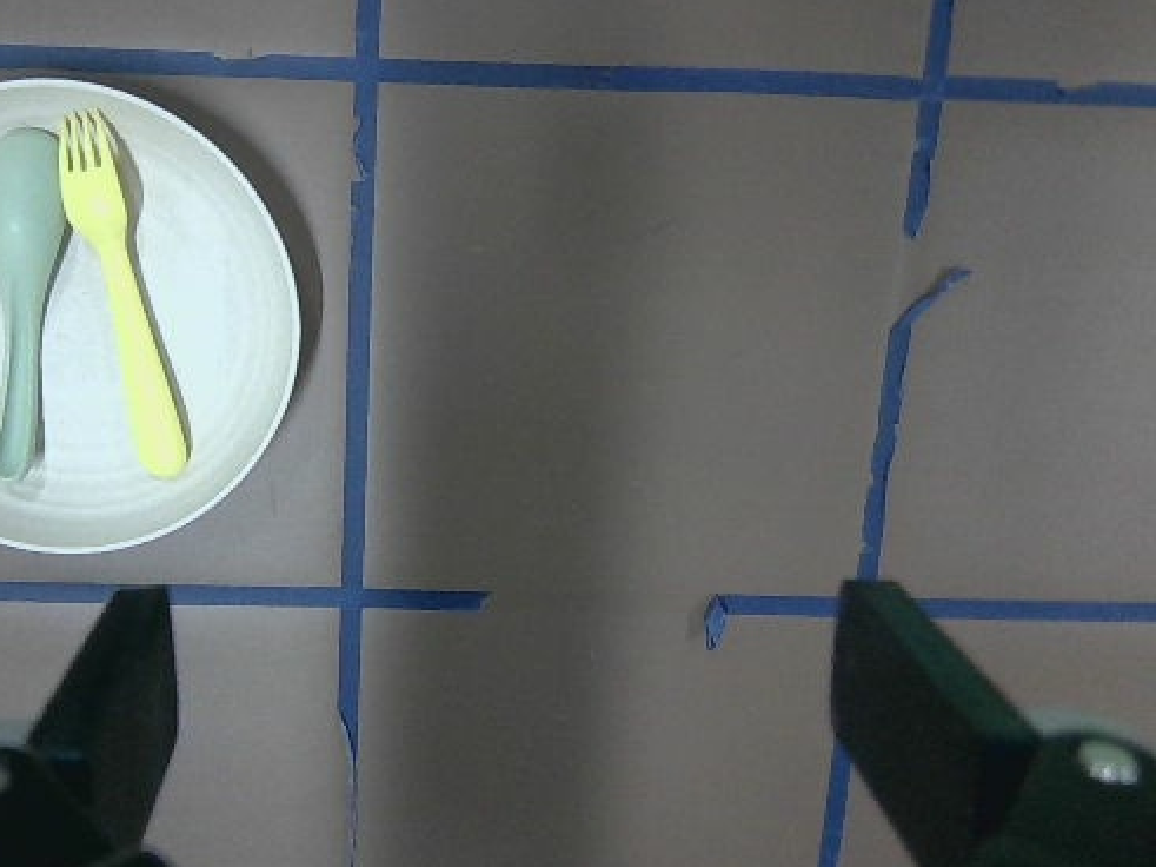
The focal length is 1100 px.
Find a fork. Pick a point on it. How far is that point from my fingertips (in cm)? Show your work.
Where the fingertips would meet: at (500, 612), depth ≈ 15.9 cm
Fork: at (85, 142), depth ≈ 44.9 cm
Forward = object depth - fingertip depth = 44.9 - 15.9 = 29.0 cm
Right of the fingertips ≈ -14.8 cm
Down from the fingertips ≈ -12.1 cm
Straight-line distance = √(forward² + right² + down²) = √(29.0² + (-14.8)² + (-12.1)²) = 34.7 cm
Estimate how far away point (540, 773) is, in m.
0.535
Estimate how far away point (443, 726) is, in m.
0.528
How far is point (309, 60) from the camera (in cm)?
45.9
